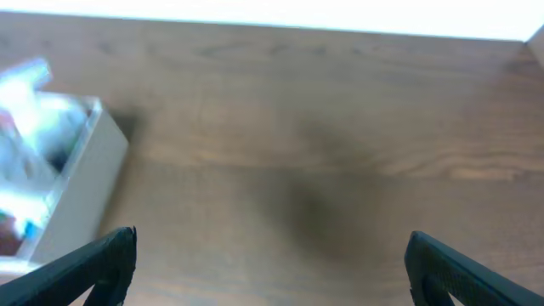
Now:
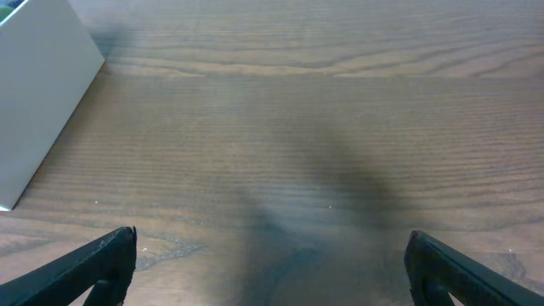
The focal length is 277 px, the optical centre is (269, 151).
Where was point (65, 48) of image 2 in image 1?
[107, 151]
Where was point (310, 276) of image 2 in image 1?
out of view
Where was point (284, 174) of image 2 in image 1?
[263, 253]
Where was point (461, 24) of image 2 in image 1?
[402, 123]
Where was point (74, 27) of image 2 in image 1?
[112, 132]
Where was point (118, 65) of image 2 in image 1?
[140, 148]
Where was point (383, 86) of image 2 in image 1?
[337, 180]
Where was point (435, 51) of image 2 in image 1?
[379, 149]
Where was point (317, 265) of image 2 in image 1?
out of view
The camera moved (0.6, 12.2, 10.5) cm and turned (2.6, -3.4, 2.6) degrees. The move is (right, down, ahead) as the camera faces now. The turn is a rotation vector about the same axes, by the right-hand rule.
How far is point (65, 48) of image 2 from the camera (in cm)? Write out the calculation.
Match in image 1: (107, 151)
Lens distortion: small
Without the rotation = (107, 151) rotated by (-2.6, 3.4, -2.6) degrees = (129, 170)
Shift in y = 170 - 48 = 122 px
Pixels from centre = 170 - 151 = 19 px
Depth = (focal length * move down - pixels from centre * move ahead) / shift = (277 * 12.2 - 19 * 10.5) / 122 = (3379.4 - 199.5) / 122 = 3179.9 / 122 = 26.1 cm
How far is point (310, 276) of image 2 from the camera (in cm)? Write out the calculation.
Match in image 1: out of view, so can't triangulate
Depth ~ 18.4 cm
